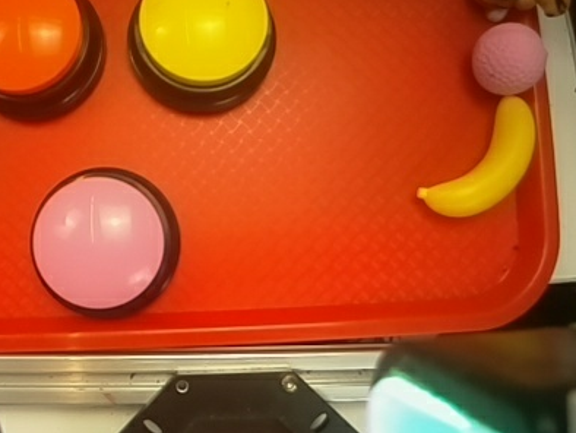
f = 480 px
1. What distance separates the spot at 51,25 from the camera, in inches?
9.9 inches
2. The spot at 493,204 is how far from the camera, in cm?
30.4 centimetres
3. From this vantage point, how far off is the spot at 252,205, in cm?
29.5 centimetres
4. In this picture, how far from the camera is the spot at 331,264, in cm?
30.3 centimetres
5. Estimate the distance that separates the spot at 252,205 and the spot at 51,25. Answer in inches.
6.0 inches
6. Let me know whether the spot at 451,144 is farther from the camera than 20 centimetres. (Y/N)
Y
